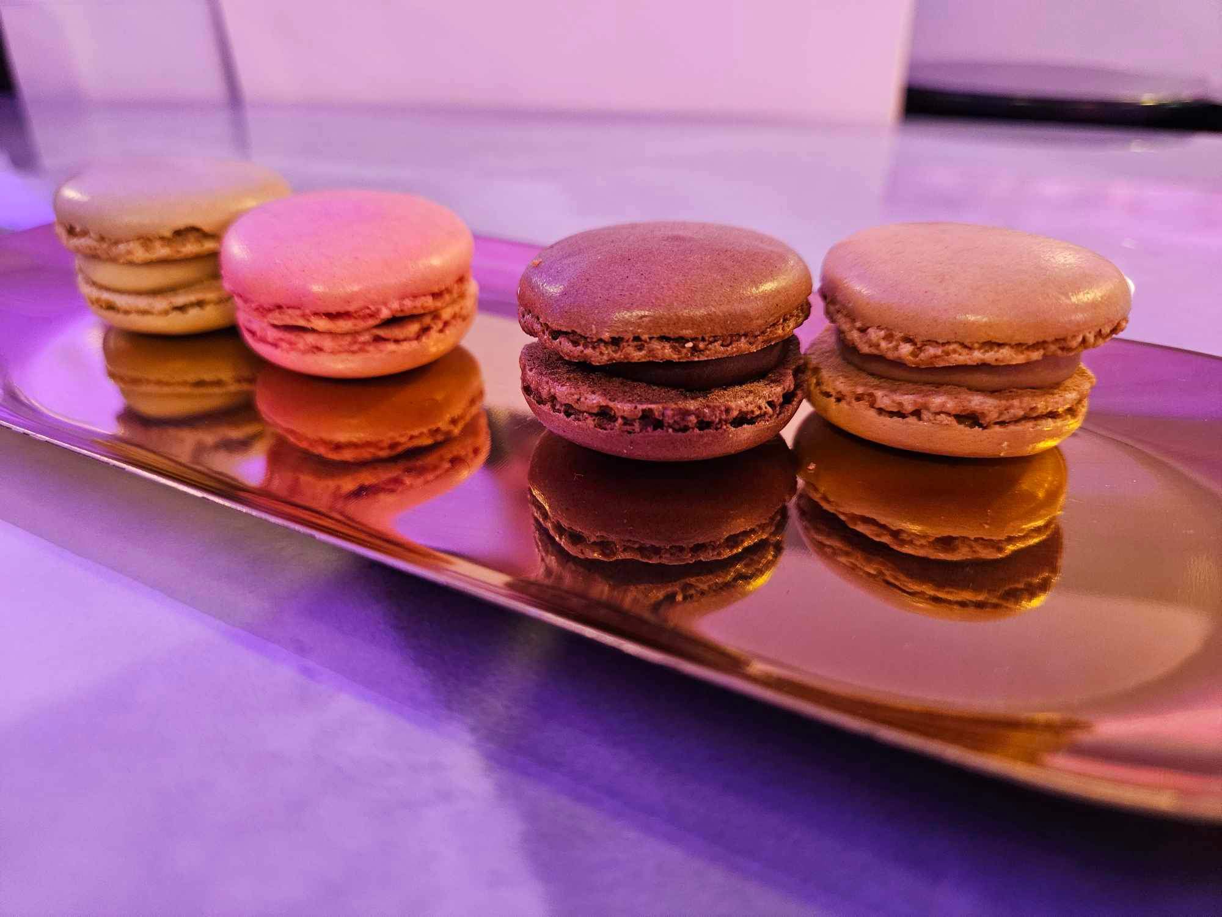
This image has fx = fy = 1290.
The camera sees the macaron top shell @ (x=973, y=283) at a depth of 189 mm.
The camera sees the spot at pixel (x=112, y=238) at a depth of 238 mm.
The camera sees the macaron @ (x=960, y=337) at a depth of 187 mm.
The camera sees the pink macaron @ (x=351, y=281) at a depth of 214 mm.
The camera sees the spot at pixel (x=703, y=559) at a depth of 180 mm.
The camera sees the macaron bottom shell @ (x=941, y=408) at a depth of 194 mm.
